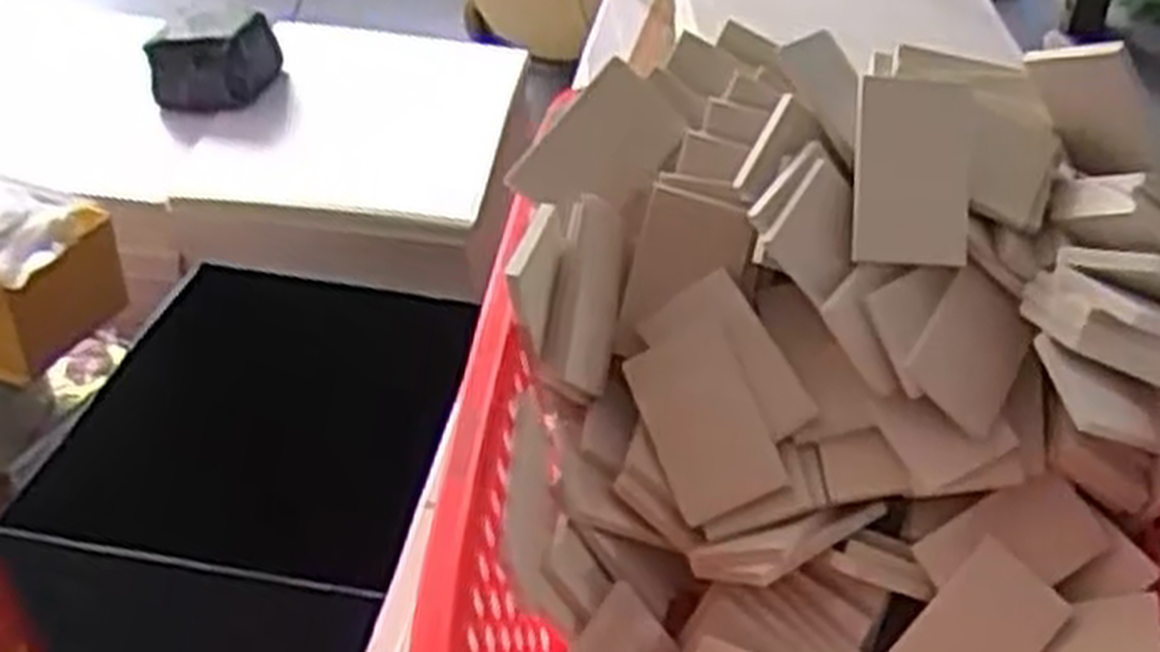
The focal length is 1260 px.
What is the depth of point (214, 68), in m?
1.61
